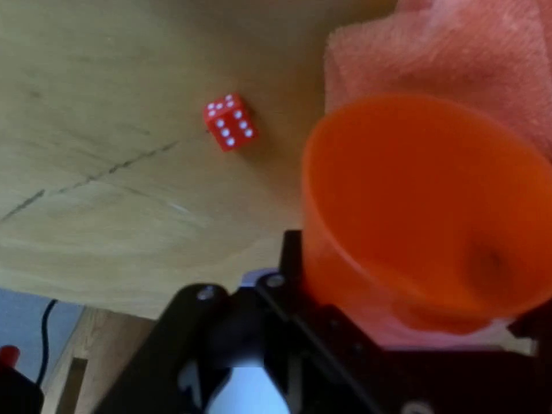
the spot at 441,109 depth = 135 mm
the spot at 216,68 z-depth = 158 mm
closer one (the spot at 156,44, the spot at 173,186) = the spot at 156,44
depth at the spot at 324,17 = 155 mm
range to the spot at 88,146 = 164 mm
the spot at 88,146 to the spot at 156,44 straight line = 46 mm
